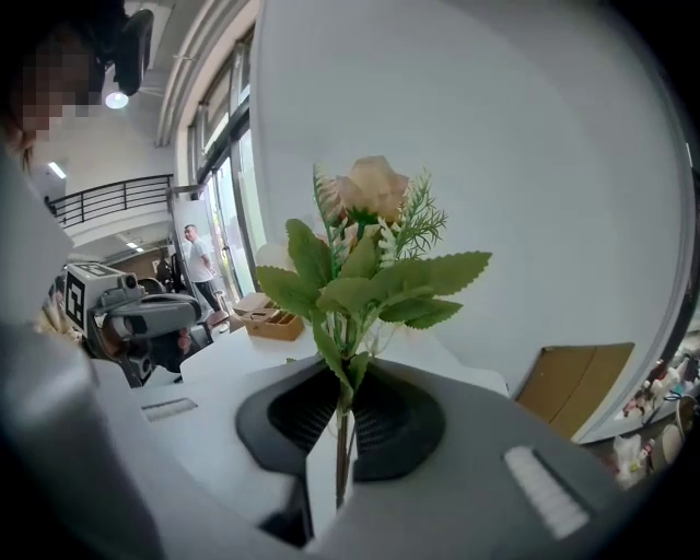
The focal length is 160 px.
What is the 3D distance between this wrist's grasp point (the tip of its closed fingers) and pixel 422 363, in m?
0.58

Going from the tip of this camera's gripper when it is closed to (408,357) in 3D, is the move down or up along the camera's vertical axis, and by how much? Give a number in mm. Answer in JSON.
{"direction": "down", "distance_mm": 261}

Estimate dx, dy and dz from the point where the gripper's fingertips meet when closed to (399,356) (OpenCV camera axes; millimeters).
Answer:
(209, 260, 485)

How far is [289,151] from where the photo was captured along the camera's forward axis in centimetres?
71.0

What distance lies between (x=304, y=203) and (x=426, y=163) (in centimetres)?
56.4

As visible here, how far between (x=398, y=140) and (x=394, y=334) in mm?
759

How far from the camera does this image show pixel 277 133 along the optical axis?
2.334 feet

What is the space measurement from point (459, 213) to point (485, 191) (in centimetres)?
10.4

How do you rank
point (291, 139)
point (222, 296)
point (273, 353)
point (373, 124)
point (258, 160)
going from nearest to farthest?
point (373, 124) < point (273, 353) < point (291, 139) < point (258, 160) < point (222, 296)

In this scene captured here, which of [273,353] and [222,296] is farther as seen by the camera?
[222,296]

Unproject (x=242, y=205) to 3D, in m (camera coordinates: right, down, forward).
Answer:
(-1.181, -0.791, 1.594)

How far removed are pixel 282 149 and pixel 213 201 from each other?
247.6 centimetres

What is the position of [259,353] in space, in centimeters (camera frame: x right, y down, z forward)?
(-36.7, 32.7, 60.7)

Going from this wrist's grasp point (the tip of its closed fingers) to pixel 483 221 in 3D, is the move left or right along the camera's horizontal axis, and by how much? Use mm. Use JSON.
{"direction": "right", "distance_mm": 423}

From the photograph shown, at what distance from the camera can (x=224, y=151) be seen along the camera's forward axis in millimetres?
1507

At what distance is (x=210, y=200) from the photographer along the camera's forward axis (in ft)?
7.42

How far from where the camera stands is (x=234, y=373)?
1.641 ft

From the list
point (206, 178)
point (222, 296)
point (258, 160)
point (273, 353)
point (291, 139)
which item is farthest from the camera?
point (206, 178)

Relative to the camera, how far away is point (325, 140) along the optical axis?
596mm

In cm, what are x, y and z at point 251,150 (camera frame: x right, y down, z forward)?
(-100.4, -130.2, 133.3)

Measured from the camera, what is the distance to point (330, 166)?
62.8 centimetres

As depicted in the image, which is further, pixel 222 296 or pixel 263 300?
pixel 222 296

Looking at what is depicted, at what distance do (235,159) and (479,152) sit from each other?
217.4 cm

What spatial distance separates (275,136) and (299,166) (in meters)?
0.30

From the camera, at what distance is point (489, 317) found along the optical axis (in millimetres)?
468

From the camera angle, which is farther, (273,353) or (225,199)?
(225,199)

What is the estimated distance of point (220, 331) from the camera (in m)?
2.04
